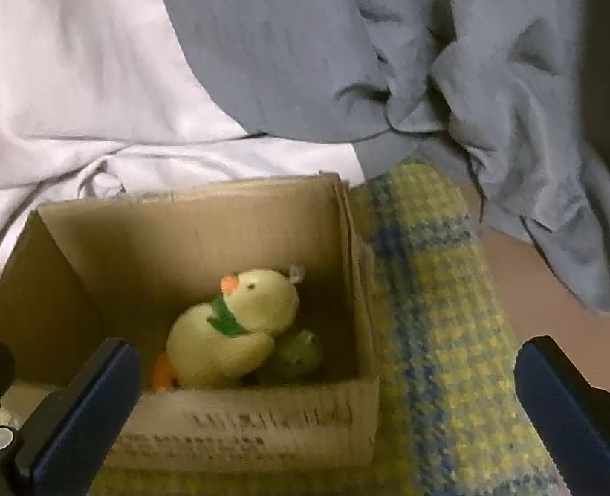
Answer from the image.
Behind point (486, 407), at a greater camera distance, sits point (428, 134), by 20.1 centimeters.
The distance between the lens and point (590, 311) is 36.8 centimeters.
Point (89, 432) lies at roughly 8.2 centimeters from the camera.
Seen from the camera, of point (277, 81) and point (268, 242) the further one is point (277, 81).
